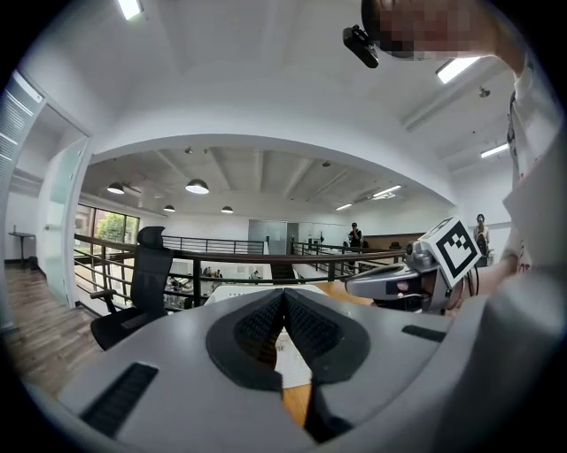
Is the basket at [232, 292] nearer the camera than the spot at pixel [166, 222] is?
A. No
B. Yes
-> B
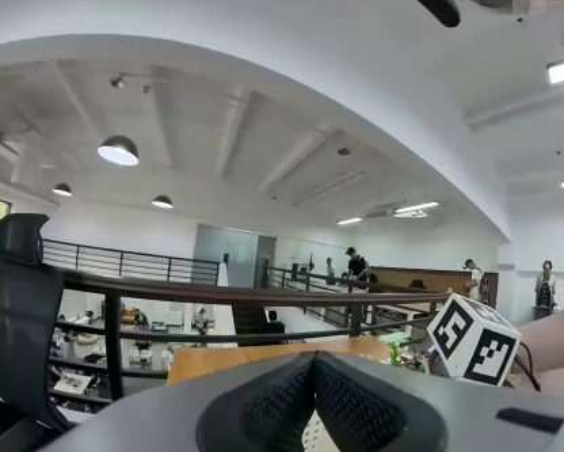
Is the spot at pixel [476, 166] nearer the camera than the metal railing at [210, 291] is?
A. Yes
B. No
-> B
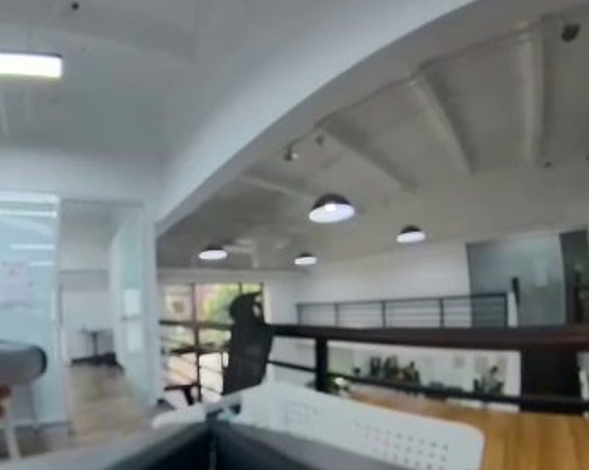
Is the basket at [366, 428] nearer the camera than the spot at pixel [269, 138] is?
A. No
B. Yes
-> B
